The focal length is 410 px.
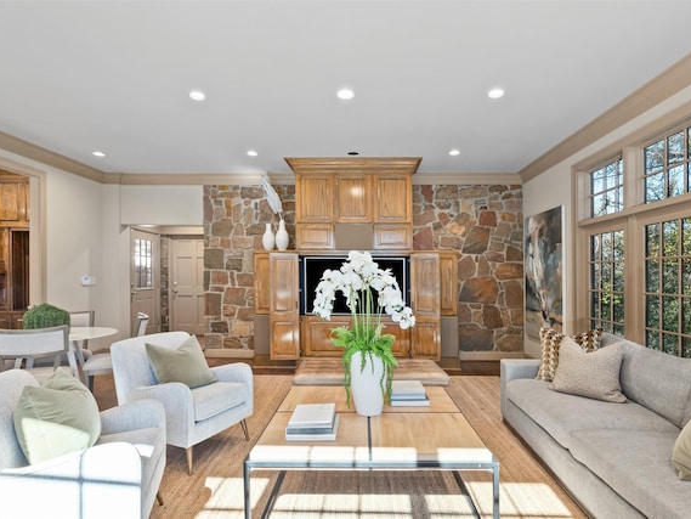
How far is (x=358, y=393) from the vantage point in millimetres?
2338

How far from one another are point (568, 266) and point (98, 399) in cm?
516

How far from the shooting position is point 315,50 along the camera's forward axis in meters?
2.66

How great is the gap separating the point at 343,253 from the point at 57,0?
3838 millimetres

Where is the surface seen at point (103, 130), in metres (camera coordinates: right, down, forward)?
(-2.46, -1.31, 4.21)

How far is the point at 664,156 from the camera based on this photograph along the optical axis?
3334 mm

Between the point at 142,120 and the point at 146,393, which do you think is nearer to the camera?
the point at 146,393

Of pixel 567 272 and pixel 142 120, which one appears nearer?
pixel 142 120

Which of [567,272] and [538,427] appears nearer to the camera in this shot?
[538,427]

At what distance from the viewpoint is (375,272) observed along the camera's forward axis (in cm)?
239

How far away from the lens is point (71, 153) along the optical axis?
5.06m

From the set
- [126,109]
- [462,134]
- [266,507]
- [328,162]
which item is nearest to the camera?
[266,507]

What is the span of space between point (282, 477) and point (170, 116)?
3171 millimetres

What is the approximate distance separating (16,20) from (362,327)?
2635mm

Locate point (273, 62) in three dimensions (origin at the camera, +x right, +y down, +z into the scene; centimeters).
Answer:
(-49, -134, 282)

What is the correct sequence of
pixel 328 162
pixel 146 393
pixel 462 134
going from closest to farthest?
pixel 146 393, pixel 462 134, pixel 328 162

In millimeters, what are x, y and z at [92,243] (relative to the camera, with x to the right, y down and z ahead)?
(-3600, -226, 5897)

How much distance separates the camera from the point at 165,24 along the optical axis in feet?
7.78

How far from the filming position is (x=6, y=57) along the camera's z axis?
9.00 feet

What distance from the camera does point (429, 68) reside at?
2911 mm

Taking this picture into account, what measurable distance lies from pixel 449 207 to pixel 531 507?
4.46 m

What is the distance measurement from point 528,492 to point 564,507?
7.5 inches

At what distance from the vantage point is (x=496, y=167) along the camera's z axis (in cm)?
571
